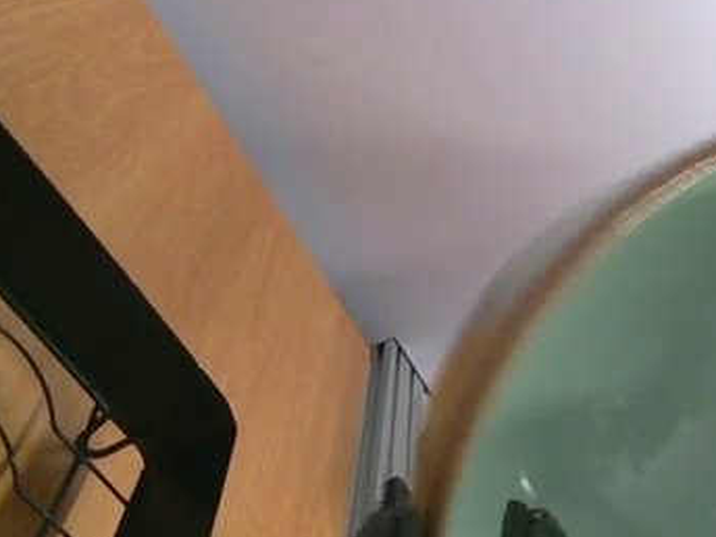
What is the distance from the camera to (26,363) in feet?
1.238

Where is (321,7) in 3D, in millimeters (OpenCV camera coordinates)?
(-30, -229, 721)

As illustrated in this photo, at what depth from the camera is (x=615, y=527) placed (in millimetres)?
135

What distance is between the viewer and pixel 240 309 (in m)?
0.592

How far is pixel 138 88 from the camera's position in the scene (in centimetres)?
60.1

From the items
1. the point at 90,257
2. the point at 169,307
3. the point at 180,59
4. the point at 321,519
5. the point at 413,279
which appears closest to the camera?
the point at 90,257

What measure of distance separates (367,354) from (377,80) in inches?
10.16

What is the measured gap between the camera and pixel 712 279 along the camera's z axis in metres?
0.126

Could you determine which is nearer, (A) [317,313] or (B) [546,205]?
(A) [317,313]

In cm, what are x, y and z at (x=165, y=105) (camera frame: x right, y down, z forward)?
(-14.2, -12.2, 62.8)

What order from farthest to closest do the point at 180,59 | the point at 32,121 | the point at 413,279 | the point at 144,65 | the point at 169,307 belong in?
1. the point at 413,279
2. the point at 180,59
3. the point at 144,65
4. the point at 169,307
5. the point at 32,121

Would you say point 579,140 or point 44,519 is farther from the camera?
point 579,140

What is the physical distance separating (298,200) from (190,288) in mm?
274

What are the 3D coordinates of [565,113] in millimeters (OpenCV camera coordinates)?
(194, -145, 745)

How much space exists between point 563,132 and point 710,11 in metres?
0.168

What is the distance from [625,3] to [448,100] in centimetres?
18.0

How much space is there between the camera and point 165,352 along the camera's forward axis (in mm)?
361

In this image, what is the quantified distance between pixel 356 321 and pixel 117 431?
1.511 ft

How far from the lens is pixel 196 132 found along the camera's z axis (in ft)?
2.175

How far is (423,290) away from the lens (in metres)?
0.837

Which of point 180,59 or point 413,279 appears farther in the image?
point 413,279

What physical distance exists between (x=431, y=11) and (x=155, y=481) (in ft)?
1.626

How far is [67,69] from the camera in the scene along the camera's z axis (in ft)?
1.718
